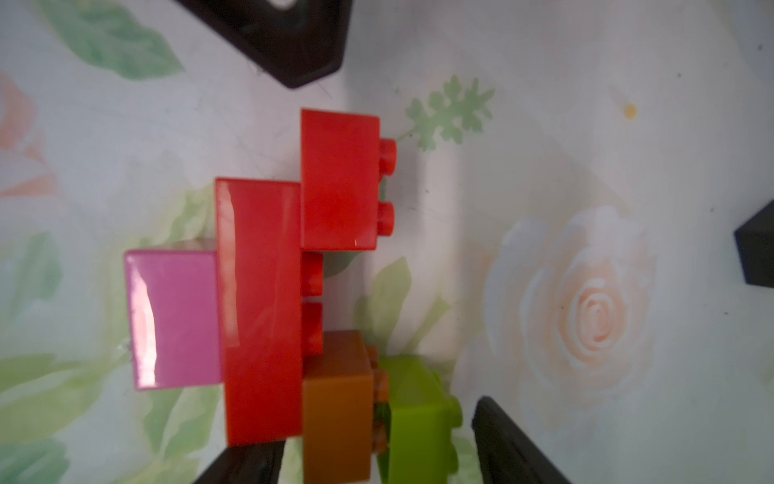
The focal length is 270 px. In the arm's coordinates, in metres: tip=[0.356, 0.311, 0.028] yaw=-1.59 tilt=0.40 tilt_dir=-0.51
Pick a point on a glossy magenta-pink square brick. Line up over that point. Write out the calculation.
Glossy magenta-pink square brick: pixel (184, 328)
Where the gripper would land: (381, 407)
Error right in the image ≈ -0.053 m
Error up in the image ≈ 0.035 m
Image right, in the arm's axes = (cos(yaw), sin(yaw)) = (cos(-1.59), sin(-1.59)) = (-0.019, -1.000)
Image up, in the arm's axes = (-sin(yaw), cos(yaw)) = (1.000, -0.019)
Move = error right × image right + error up × image up = -0.053 × (-0.019, -1.000) + 0.035 × (1.000, -0.019) = (0.036, 0.052) m
New position = tip + move = (0.356, 0.311) + (0.036, 0.052) = (0.392, 0.363) m
Length of the move = √(0.036² + 0.052²) = 0.063 m
Lined up to begin with (within 0.02 m)? 0.063 ≥ 0.02, so no
